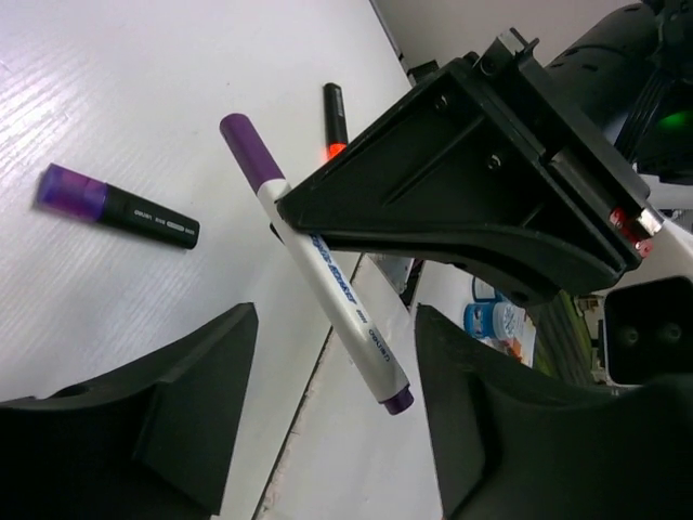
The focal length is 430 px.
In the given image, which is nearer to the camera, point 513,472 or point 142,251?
point 513,472

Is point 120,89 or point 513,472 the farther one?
point 120,89

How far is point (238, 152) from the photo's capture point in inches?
6.07

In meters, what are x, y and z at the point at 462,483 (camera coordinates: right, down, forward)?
(0.023, 0.046, 0.088)

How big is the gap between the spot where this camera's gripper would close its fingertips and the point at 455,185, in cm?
6.6

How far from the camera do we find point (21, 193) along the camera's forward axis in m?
0.245

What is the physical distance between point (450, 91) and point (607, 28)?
0.105 m

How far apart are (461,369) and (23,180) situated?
0.277 metres

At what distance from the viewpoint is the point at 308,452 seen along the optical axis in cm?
40.8

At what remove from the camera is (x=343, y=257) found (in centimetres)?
48.4

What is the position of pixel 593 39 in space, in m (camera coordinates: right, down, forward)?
(0.113, -0.102, 0.194)

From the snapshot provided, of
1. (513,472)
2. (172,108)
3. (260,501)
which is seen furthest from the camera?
(260,501)

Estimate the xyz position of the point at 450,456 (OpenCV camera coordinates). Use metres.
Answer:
(0.023, 0.046, 0.098)

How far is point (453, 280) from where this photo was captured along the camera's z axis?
0.717 m

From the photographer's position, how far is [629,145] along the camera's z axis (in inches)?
7.09

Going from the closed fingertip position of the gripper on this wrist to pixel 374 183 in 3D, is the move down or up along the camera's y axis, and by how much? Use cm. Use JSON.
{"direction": "up", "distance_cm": 4.6}

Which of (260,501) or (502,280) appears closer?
(502,280)

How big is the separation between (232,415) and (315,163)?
371 mm

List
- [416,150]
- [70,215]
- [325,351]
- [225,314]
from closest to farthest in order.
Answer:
[225,314] → [416,150] → [70,215] → [325,351]

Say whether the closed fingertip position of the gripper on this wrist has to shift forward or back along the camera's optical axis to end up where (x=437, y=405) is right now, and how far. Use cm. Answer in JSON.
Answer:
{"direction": "back", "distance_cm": 3.8}

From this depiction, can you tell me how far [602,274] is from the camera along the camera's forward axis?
0.491ft

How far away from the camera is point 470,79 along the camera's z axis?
0.153m

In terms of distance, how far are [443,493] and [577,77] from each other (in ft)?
0.555

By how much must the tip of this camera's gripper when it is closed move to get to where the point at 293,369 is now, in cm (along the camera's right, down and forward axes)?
(-4.8, 8.7, 25.8)

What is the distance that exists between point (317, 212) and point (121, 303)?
8.05 inches

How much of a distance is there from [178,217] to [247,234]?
7.4 cm

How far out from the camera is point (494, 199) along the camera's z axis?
160mm
